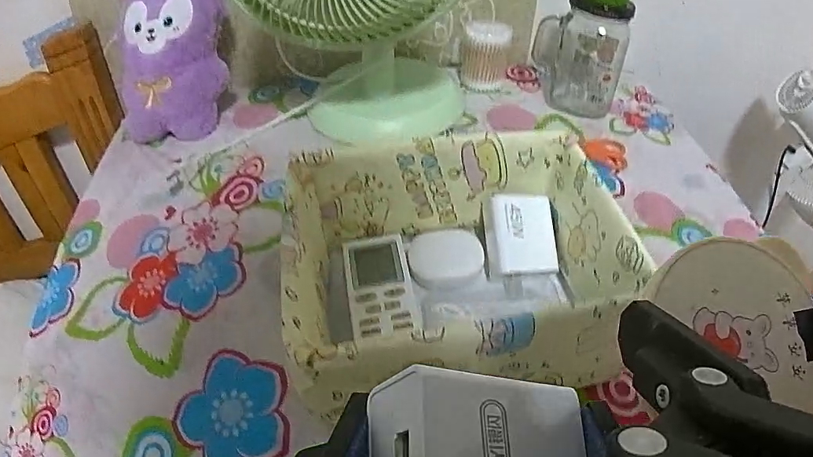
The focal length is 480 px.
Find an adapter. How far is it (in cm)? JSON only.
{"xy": [520, 235], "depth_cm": 33.5}
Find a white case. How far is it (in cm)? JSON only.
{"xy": [444, 261], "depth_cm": 34.1}
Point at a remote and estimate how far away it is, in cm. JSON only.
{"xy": [375, 286], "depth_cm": 31.8}
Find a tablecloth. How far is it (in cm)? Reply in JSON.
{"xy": [218, 416], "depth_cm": 27.5}
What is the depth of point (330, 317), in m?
0.312
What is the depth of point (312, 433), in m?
0.277
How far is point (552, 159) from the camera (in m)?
0.343
